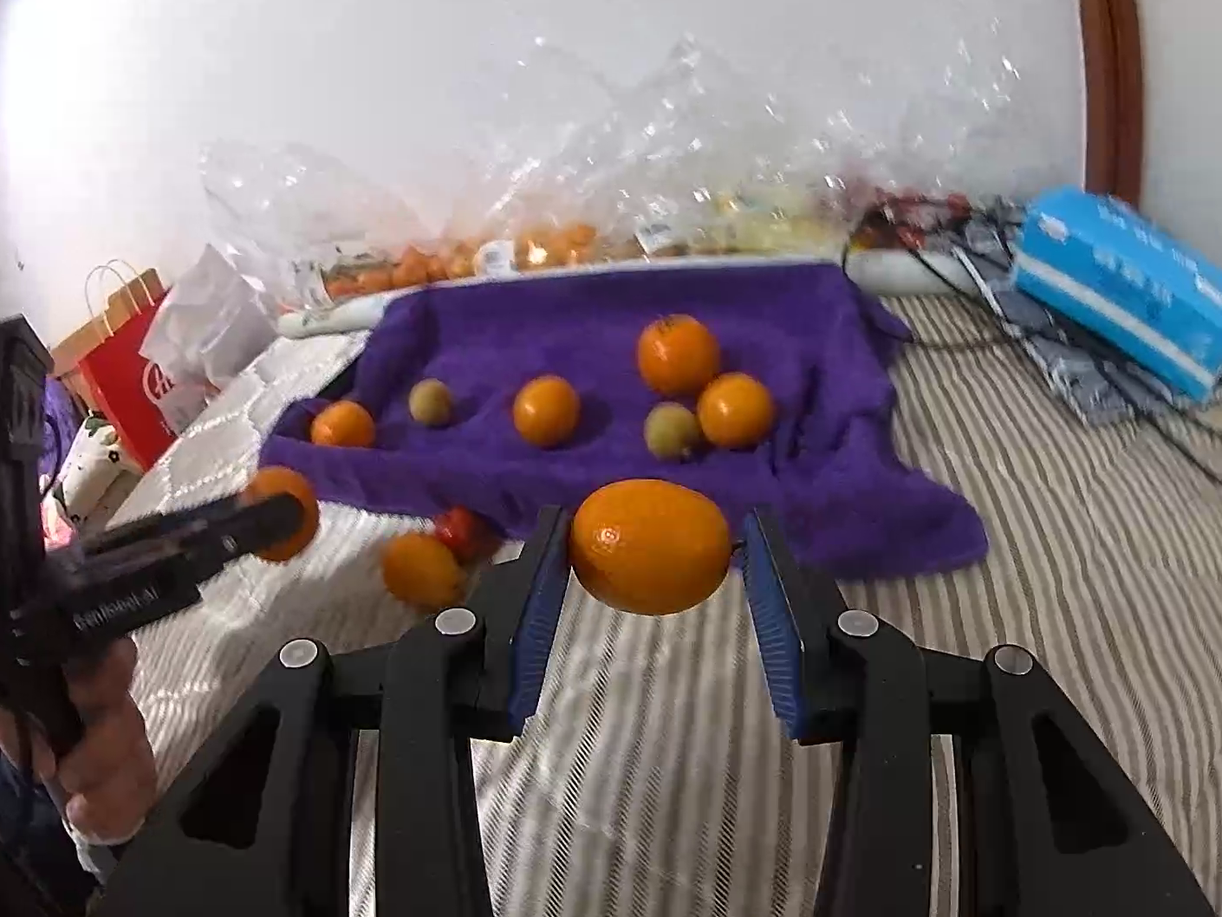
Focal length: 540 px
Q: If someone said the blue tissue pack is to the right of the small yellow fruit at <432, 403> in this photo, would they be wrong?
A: no
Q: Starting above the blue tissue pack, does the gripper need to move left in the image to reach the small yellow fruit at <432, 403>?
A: yes
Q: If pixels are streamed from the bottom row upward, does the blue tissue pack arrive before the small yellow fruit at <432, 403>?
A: no
